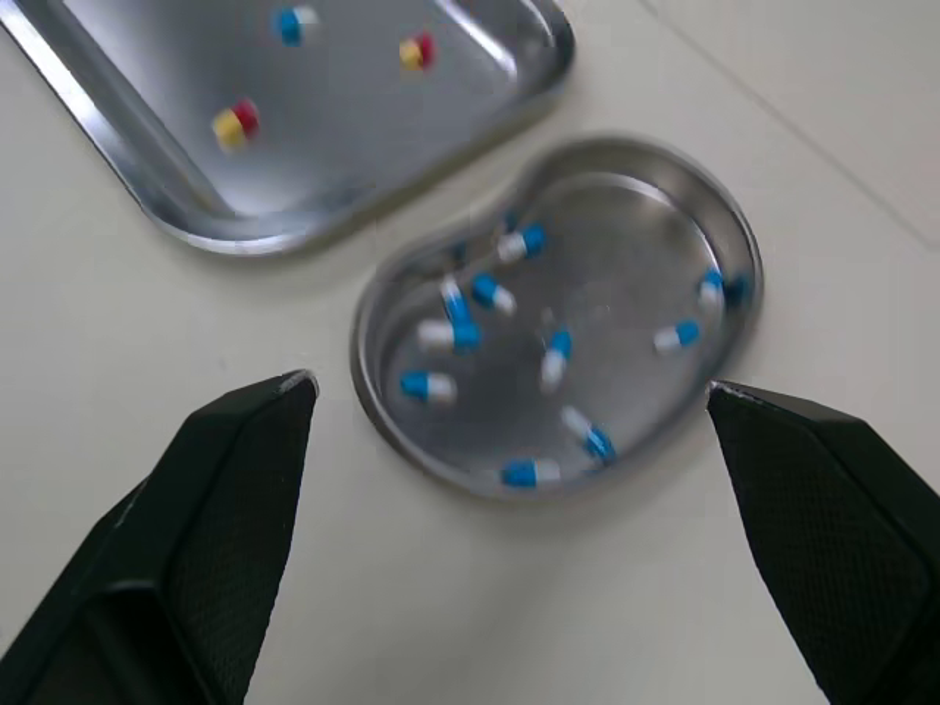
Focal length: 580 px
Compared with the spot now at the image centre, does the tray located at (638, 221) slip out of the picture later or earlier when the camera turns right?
Later.
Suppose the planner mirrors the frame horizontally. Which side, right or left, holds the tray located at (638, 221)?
Left.
